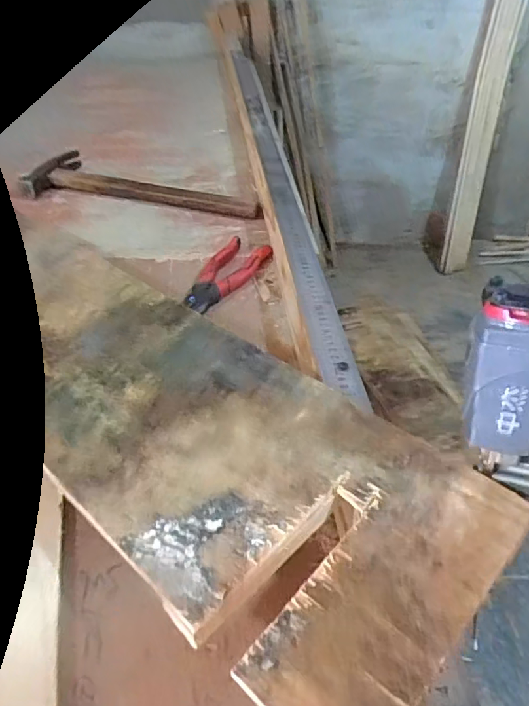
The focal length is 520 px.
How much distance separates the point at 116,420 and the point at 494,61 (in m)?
1.889

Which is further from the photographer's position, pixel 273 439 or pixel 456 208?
pixel 456 208

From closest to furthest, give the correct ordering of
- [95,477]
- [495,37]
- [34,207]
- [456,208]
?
[95,477]
[34,207]
[495,37]
[456,208]

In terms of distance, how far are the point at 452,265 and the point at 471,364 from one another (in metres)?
2.001

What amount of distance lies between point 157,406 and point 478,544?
0.255m

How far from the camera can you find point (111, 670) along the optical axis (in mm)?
327

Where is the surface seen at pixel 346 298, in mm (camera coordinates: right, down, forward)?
(291, -193, 1854)

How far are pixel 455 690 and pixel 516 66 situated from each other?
6.712 ft

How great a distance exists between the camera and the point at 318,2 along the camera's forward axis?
1.717 m

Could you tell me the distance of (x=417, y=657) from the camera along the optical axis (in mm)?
269

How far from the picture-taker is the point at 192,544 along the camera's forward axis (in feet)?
1.090

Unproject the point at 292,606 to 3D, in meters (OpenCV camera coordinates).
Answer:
(0.016, 0.145, 0.297)

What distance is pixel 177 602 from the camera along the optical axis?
0.305 meters

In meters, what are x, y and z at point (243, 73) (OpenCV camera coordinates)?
(-0.060, -0.812, 1.508)

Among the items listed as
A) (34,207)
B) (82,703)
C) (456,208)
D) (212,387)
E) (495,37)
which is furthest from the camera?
(456,208)

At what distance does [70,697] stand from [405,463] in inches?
10.24

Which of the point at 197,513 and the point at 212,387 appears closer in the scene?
the point at 197,513

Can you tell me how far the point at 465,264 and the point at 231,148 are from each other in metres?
1.483

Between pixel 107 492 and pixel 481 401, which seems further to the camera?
pixel 107 492

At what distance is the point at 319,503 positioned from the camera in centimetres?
34.9

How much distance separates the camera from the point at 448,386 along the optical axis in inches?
63.49

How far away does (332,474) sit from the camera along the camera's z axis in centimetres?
36.5

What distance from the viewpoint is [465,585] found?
29.6 cm
